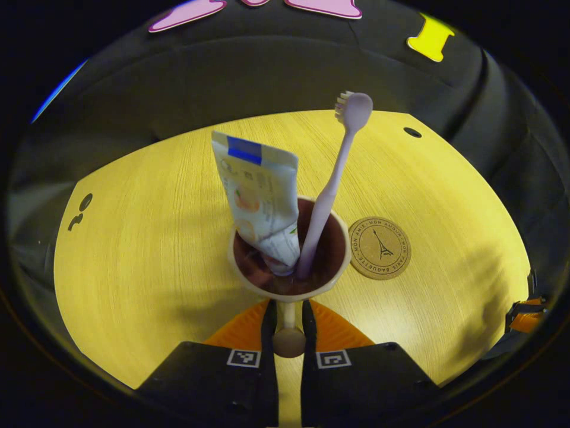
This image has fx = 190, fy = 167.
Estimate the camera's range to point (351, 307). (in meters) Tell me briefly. Looks like 0.173 m.
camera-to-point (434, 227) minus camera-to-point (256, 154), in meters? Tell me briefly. Roughly 0.160 m farther from the camera.
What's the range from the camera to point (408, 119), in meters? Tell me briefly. The camera is 0.434 m from point (408, 119).
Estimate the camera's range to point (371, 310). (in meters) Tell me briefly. Maybe 0.169 m.
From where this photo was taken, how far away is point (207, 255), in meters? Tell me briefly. I'd estimate 0.206 m.
